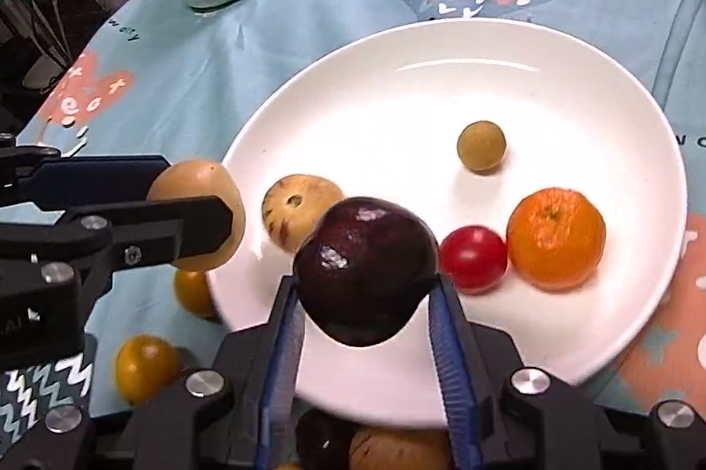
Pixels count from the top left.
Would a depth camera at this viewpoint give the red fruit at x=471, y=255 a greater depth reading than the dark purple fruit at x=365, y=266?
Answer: Yes.
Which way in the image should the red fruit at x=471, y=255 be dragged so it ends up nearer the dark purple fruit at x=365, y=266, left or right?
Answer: Left.
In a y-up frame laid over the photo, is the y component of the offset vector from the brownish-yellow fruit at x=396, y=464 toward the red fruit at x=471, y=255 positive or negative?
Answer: Positive.
